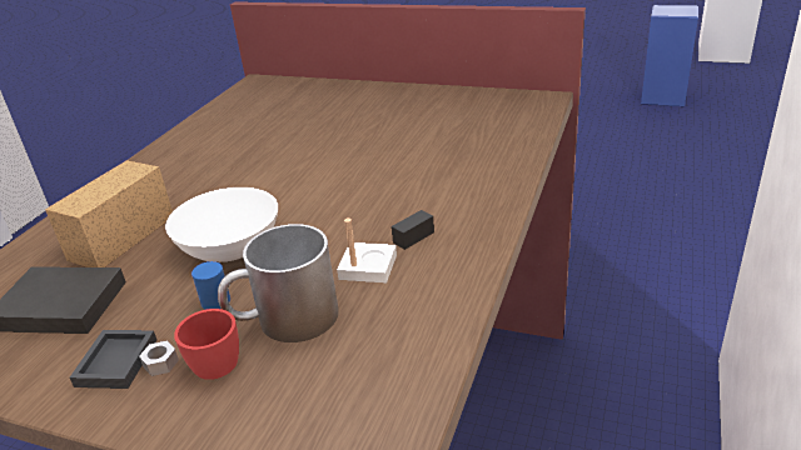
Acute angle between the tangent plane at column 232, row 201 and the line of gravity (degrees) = 26
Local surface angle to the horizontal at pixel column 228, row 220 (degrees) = 43
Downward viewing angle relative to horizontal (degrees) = 33
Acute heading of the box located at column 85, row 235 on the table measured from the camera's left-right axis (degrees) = 63
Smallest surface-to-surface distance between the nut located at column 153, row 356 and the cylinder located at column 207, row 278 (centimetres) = 7
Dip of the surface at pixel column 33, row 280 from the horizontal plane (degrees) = 0
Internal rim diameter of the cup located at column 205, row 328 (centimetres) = 6
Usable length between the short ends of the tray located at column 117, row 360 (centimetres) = 6
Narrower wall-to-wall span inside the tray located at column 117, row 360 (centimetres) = 5
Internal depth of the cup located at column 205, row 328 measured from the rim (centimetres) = 5
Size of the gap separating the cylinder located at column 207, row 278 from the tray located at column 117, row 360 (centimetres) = 6
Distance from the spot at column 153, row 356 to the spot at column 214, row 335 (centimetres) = 7
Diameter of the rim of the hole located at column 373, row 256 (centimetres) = 3
